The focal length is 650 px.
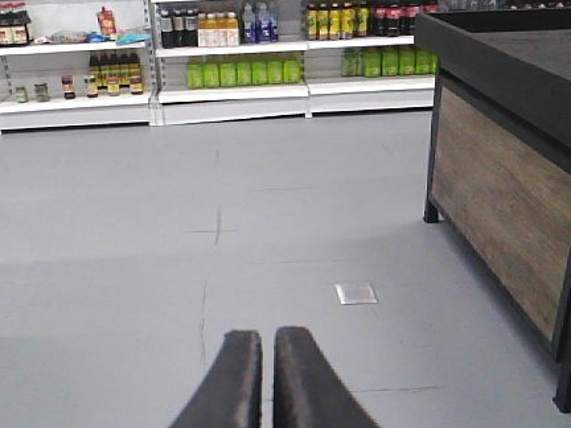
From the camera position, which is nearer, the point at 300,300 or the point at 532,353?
the point at 532,353

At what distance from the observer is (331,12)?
3874mm

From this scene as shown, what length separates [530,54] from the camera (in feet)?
6.17

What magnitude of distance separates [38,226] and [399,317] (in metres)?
1.50

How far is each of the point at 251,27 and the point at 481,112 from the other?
2266 mm

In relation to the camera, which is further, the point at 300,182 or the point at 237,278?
the point at 300,182

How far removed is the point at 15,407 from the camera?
1573mm

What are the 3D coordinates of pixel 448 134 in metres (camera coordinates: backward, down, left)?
(-2.187, -0.264, -0.536)

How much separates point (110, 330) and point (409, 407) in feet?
2.83

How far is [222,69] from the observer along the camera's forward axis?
3.98 meters

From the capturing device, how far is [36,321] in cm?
192.1

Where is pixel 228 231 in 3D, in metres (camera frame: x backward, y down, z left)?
(-2.478, 0.069, 0.220)

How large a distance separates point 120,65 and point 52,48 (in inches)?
16.08

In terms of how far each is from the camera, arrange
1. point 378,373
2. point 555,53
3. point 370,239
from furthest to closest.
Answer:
point 370,239, point 555,53, point 378,373

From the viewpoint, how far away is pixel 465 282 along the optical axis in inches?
81.75

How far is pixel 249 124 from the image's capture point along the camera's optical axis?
3.86 m

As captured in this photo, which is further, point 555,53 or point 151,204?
point 151,204

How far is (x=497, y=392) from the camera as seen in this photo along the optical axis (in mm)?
1580

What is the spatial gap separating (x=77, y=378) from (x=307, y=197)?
1361 mm

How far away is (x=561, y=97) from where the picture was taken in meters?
1.29

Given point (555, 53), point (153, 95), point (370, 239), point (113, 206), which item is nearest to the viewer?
point (555, 53)

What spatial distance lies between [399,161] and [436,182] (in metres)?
0.82

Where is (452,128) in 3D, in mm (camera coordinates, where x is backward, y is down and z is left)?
(-2152, -277, -540)
